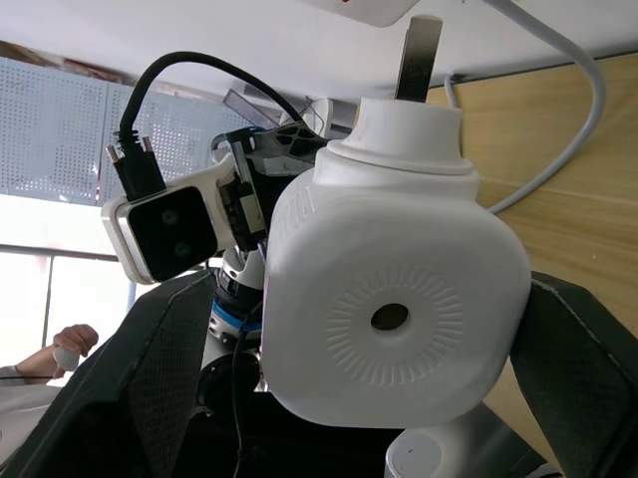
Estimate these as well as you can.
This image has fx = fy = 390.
- How much distance separates the camera from point (366,405)? Round it.
- about 0.09 meters
- Is the camera more than 0.05 meters away from point (368,185)? Reply YES or NO.
- YES
- How far is point (366,405) from point (326,171)? Round it.
- about 0.06 meters
- Give an estimate of the distance between point (368,185) and point (282,155). Round it.
- about 0.13 meters
- How much distance lies between point (422,63) and point (234,199), point to point? Round it.
- about 0.13 meters
- Need the closer of point (326,171) and point (124,132) to the camera.
- point (326,171)
- distance camera point (282,155)
Round it.
- about 0.20 meters
- What depth does the camera see point (422,63) at? Round it.
- about 0.09 meters
